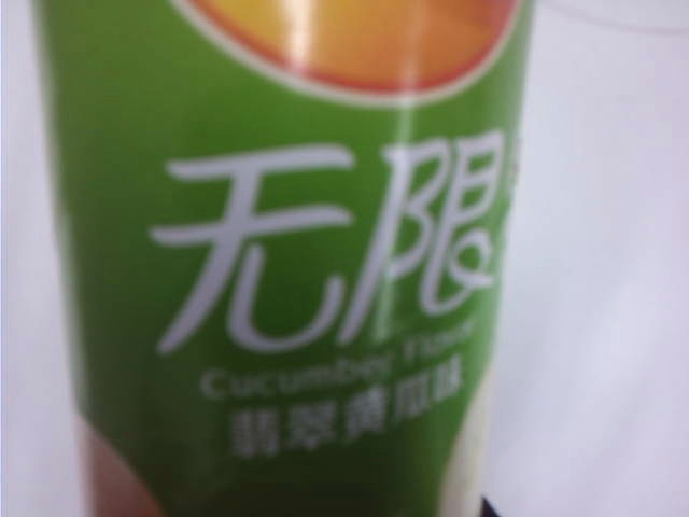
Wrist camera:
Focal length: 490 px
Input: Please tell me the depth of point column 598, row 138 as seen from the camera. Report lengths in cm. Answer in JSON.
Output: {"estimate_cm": 12.0}
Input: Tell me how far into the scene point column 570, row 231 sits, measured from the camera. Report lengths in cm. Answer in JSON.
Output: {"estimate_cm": 12.4}
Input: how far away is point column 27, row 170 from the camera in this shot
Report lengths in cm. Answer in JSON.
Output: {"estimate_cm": 12.0}
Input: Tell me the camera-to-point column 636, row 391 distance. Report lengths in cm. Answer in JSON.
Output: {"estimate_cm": 13.3}
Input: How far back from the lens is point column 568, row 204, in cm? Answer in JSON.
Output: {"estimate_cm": 12.3}
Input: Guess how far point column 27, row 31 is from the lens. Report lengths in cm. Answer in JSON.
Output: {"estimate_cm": 11.2}
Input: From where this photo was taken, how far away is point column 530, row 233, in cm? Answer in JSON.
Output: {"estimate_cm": 12.4}
